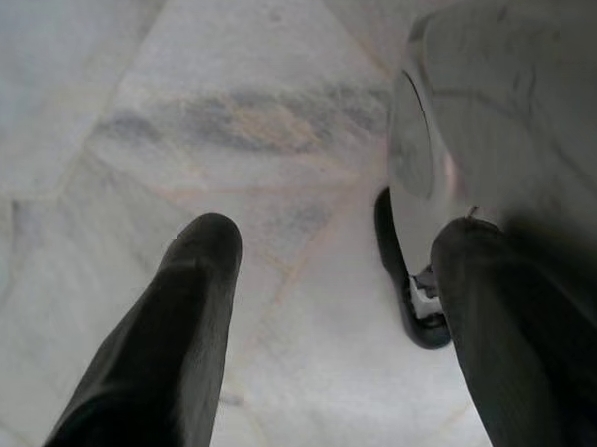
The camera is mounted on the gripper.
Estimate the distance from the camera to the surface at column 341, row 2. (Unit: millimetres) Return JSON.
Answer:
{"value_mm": 487}
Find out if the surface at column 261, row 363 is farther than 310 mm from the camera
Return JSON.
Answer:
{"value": true}
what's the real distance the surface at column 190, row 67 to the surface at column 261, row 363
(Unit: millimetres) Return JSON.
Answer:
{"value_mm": 394}
